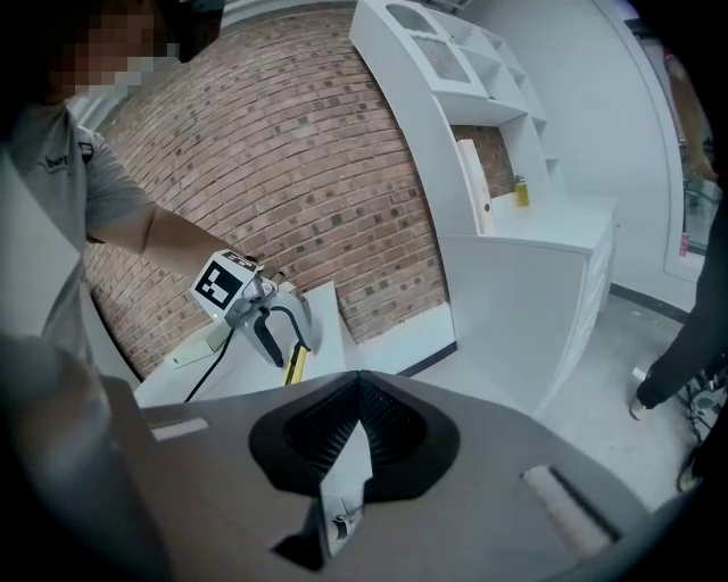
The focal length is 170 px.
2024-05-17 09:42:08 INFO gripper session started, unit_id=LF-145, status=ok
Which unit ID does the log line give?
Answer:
LF-145
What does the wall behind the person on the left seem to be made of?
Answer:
Reddish-brown bricks
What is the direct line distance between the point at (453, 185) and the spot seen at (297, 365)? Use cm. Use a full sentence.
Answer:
The point at (453, 185) and the spot seen at (297, 365) sit about 69cm from each other.
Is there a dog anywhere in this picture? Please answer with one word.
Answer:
No
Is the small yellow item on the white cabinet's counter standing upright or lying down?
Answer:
It is standing upright.
